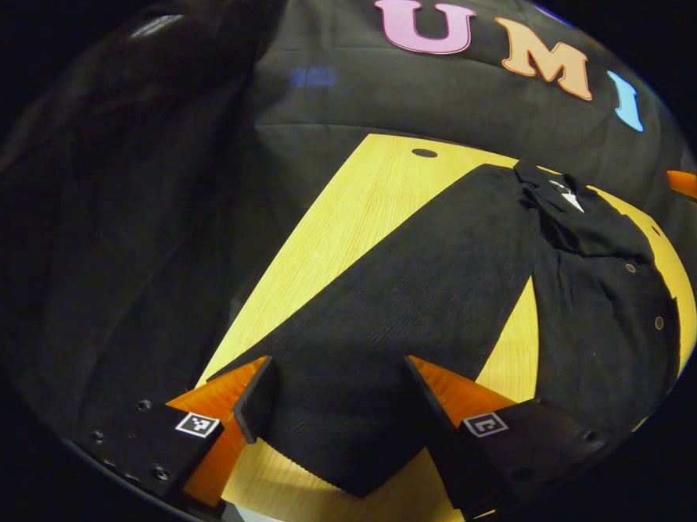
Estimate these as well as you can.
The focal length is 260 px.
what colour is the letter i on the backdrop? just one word blue
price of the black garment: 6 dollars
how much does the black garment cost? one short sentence the black garment costs 6 dollars.
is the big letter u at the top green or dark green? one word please pink
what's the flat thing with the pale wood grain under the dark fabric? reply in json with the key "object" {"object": "table"}
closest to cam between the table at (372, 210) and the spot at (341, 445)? The spot at (341, 445).
